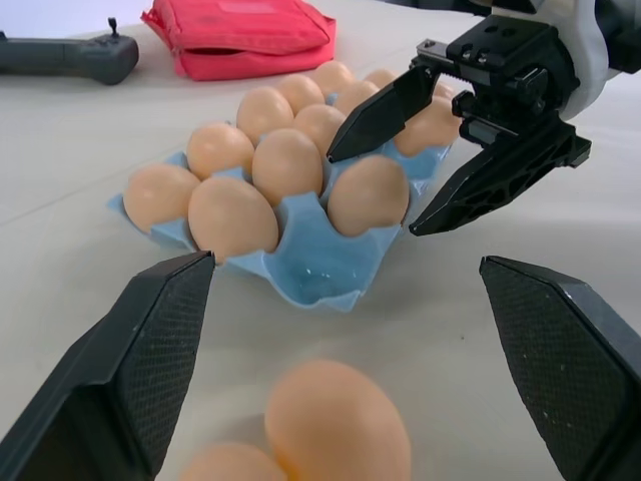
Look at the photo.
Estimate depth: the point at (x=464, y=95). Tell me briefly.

The distance between the lens and the point at (x=464, y=95) is 21.7 cm.

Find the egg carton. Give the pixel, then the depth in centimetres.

(x=301, y=263), 18.7 cm

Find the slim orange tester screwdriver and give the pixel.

I don't see the slim orange tester screwdriver anywhere in the frame.

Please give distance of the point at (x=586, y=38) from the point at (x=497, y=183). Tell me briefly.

distance from the point at (x=586, y=38) to the point at (x=497, y=183) is roughly 7.4 cm

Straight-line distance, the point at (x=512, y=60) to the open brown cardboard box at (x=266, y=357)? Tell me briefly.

I can't tell, because I don't see any open brown cardboard box.

